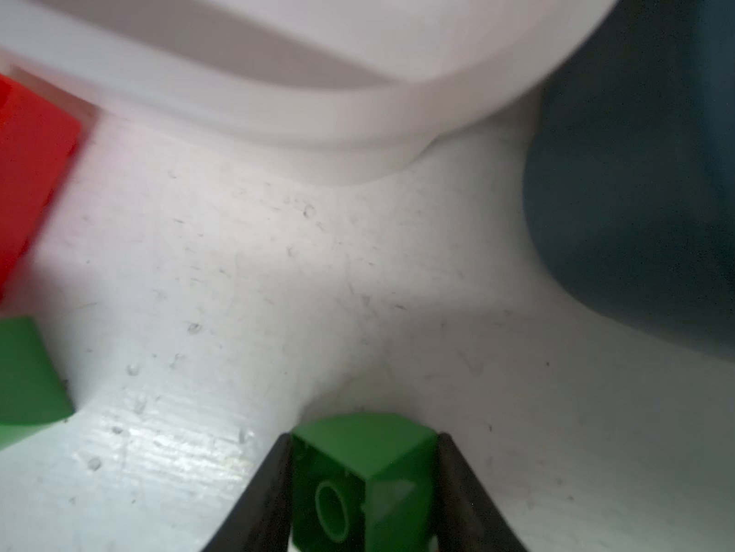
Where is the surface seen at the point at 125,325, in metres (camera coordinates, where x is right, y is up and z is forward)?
(-0.076, -0.014, 0.096)

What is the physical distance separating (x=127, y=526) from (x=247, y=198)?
0.336ft

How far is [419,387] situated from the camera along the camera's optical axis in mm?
105

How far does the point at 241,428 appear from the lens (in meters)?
0.099

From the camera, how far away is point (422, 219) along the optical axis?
10.5 centimetres

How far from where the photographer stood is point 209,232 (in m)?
0.098

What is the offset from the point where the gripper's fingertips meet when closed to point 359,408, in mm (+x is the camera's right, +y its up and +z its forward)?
(-1, 8, 8)

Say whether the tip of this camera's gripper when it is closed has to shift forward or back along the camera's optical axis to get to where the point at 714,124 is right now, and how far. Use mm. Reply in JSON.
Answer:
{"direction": "back", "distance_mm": 53}

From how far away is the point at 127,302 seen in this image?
3.77 inches

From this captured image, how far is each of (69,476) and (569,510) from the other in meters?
0.164

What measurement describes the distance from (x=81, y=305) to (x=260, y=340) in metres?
0.055

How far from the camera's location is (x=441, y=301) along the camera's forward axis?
4.17 inches

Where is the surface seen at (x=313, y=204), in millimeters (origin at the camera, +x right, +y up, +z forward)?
(-18, 22, 101)

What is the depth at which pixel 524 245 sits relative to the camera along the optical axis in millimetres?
109

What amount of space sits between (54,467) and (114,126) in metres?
0.100

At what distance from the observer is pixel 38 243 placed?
93mm

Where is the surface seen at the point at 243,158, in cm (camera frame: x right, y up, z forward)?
(-4.0, 3.5, 9.9)

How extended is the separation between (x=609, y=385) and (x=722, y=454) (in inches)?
2.00

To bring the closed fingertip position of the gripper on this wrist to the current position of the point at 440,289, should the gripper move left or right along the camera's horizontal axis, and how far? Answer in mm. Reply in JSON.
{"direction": "right", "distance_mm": 27}

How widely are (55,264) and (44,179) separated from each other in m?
0.024

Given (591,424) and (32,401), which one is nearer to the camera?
(32,401)

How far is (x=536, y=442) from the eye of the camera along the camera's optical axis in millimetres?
109

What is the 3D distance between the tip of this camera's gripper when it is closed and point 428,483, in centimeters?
2.1

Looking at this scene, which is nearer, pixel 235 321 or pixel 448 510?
pixel 448 510
